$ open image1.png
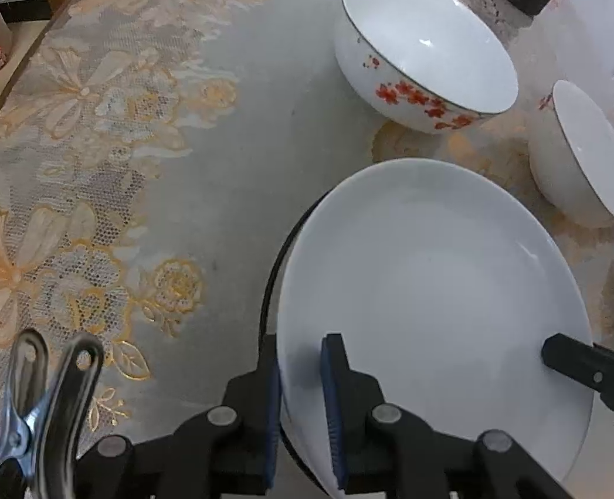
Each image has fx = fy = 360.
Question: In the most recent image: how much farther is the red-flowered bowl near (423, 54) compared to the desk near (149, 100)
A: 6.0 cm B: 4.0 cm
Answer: B

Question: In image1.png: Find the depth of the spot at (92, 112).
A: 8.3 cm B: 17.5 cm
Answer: B

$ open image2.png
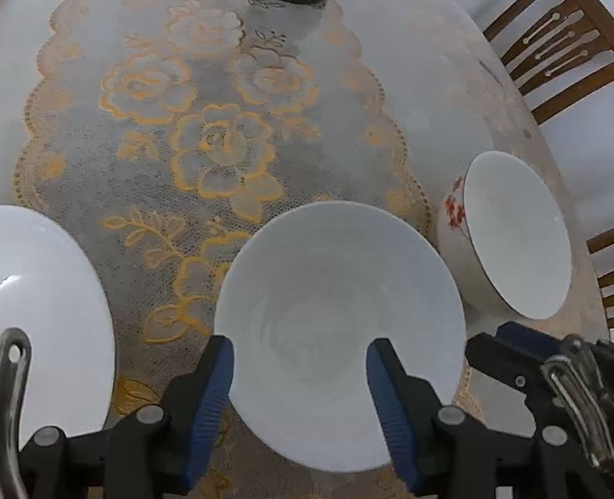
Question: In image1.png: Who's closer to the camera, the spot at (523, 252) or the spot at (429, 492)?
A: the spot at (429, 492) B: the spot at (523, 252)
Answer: A

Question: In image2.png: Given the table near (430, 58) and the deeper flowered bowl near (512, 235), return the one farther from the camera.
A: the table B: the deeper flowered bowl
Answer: A

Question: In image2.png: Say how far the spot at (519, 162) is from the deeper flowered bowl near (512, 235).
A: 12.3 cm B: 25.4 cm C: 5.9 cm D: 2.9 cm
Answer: C

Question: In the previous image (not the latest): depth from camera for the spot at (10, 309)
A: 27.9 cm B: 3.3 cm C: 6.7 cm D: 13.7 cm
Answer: D

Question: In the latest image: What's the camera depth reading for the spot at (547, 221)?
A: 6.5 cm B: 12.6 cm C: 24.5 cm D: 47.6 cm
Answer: C

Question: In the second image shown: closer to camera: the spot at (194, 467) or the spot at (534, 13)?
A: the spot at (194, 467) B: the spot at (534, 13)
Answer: A

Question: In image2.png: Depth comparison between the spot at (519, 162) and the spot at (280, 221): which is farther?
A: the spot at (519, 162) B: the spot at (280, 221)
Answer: A

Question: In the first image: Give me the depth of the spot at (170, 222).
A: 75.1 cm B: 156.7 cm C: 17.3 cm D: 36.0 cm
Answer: C

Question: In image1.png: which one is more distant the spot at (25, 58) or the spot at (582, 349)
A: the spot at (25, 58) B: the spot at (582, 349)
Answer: A

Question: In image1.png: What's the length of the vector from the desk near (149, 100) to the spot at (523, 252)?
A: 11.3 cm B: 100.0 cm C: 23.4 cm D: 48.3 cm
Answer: C

